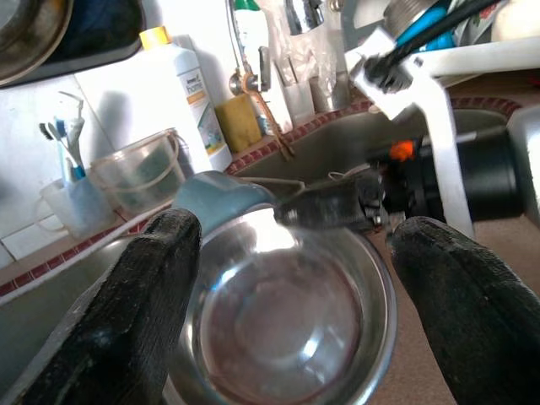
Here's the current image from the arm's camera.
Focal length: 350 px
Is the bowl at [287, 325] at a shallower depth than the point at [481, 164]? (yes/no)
No.
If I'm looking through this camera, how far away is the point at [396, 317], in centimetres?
16.7 centimetres.
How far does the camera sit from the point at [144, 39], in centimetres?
47.8 centimetres.
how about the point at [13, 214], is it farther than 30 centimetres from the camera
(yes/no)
Yes.
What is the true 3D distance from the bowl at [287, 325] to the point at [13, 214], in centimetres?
46.2 centimetres.
